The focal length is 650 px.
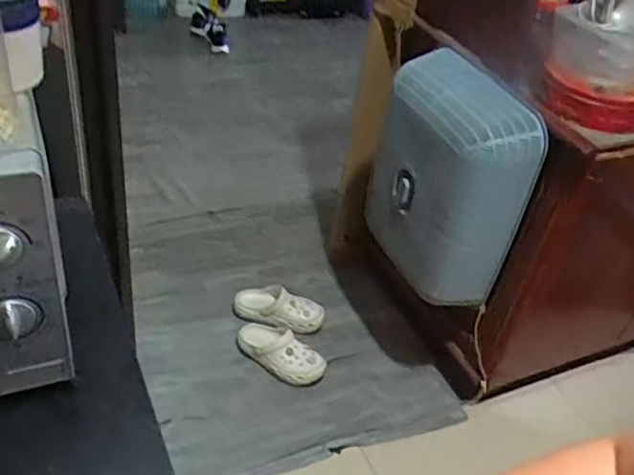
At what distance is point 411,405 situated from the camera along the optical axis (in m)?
1.674

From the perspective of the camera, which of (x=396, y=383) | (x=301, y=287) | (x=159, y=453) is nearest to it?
(x=159, y=453)

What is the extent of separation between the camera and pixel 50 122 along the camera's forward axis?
33.30 inches

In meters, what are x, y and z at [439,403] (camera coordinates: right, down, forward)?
(0.314, 0.427, 1.659)

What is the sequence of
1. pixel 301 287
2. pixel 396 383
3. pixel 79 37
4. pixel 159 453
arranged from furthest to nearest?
pixel 301 287
pixel 396 383
pixel 79 37
pixel 159 453

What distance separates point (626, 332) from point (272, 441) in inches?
39.12

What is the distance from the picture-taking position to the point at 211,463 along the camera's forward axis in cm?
146.0

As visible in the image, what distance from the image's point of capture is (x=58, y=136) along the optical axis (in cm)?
85.8

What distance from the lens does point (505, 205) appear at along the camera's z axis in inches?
53.09

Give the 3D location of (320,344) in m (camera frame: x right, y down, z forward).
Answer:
(0.009, 0.301, 1.822)

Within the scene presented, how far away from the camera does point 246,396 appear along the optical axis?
1624mm

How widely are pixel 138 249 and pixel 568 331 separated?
136.3 centimetres

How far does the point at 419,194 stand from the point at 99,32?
2.709ft

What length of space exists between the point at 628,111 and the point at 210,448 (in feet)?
3.687

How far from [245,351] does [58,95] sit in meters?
1.017

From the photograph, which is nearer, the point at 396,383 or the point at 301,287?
the point at 396,383

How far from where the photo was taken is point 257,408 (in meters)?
1.608

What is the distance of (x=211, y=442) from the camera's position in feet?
4.922

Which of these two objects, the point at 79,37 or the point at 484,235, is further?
the point at 484,235

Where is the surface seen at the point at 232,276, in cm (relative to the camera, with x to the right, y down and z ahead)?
(-25.5, 11.7, 194.4)

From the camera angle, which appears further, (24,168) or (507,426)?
(507,426)

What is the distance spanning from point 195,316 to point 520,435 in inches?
36.64

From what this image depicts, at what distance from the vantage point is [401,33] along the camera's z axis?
1.822m
